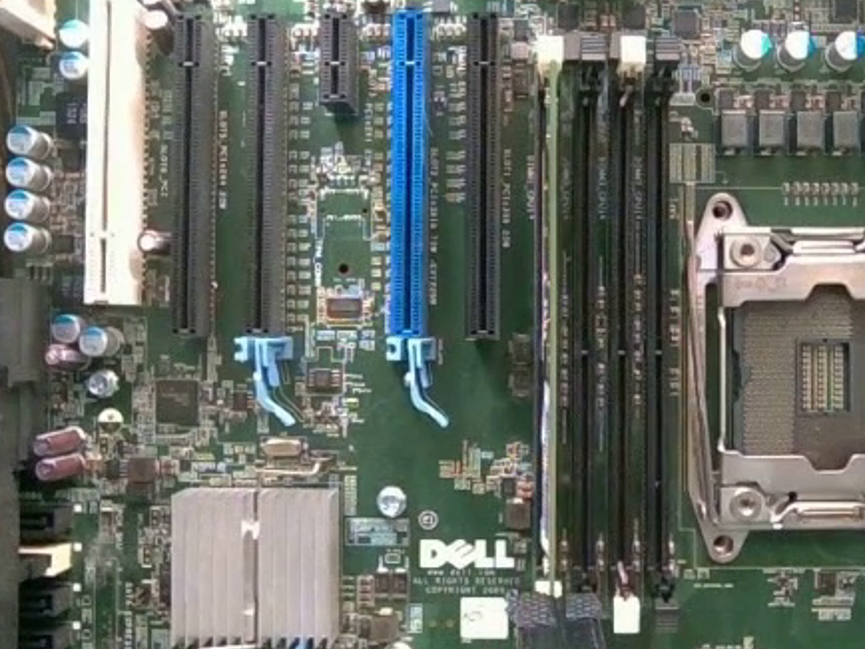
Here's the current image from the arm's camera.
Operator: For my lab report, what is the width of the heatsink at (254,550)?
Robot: approximately 1.8 in
